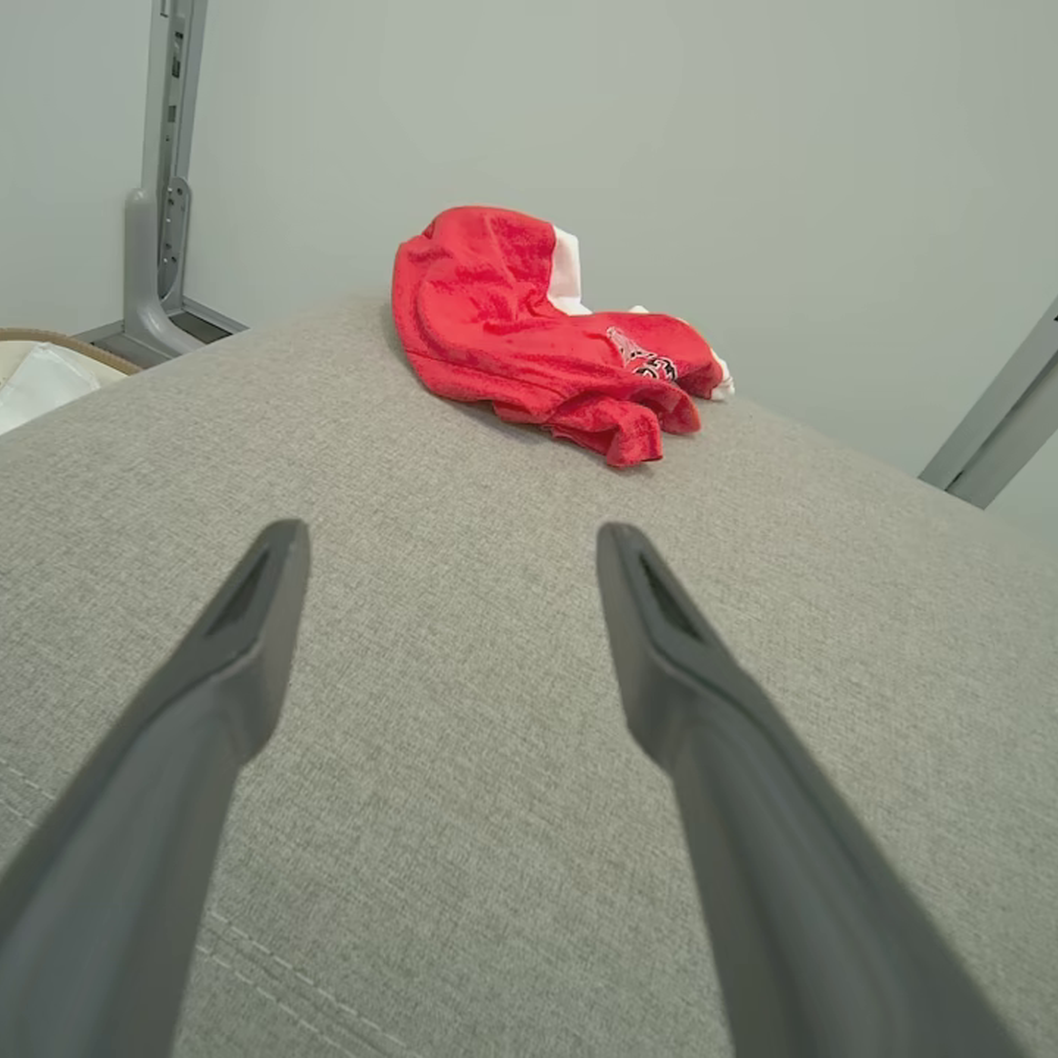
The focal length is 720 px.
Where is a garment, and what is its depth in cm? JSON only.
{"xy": [541, 347], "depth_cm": 36.1}
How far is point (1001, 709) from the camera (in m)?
0.287
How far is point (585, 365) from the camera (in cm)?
35.2
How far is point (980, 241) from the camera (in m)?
0.646
